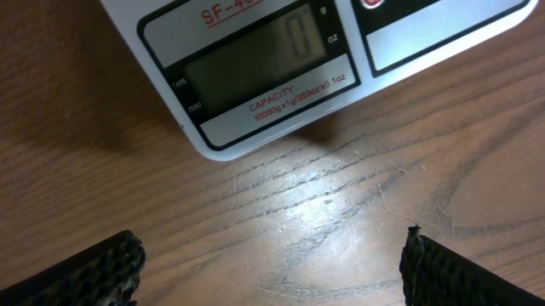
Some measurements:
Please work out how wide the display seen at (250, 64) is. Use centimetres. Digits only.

2.1

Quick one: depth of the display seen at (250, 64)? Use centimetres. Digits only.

10.5

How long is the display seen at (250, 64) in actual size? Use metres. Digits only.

0.052

